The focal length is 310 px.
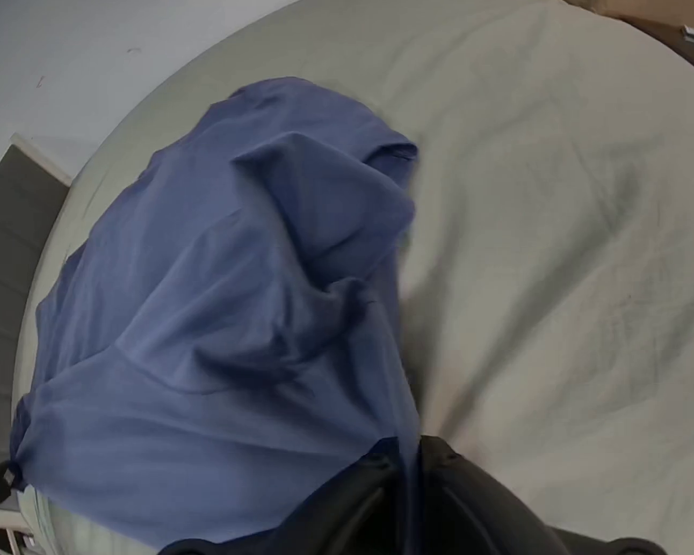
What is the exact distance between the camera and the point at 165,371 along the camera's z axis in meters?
0.171

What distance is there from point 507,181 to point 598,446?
0.444 feet

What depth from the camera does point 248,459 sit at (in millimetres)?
134

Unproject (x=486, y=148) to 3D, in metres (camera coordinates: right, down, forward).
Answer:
(0.077, -0.078, 0.155)

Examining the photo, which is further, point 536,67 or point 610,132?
point 536,67

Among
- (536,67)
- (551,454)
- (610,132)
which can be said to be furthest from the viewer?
(536,67)

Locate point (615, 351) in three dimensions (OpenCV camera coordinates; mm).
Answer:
(109, 28, 89)

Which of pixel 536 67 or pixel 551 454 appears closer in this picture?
pixel 551 454

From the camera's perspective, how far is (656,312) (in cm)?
8.6

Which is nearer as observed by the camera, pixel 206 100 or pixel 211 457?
pixel 211 457

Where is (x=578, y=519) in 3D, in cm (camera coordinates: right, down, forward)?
(8.6, 9.4, 6.7)

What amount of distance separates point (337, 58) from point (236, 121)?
0.127 meters

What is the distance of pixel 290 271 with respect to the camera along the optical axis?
150 millimetres

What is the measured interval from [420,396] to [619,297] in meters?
0.100

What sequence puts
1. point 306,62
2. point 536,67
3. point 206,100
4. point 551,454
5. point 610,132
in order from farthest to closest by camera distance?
1. point 206,100
2. point 306,62
3. point 536,67
4. point 610,132
5. point 551,454

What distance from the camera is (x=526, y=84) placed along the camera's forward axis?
171 mm

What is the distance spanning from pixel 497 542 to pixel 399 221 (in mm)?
140

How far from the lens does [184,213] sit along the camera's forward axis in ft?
0.739

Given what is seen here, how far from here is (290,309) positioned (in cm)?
14.5

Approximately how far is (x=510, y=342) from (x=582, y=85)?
0.214m

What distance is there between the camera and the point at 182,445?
0.504 feet

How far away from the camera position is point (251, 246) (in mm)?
168

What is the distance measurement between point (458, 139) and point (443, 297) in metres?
0.104
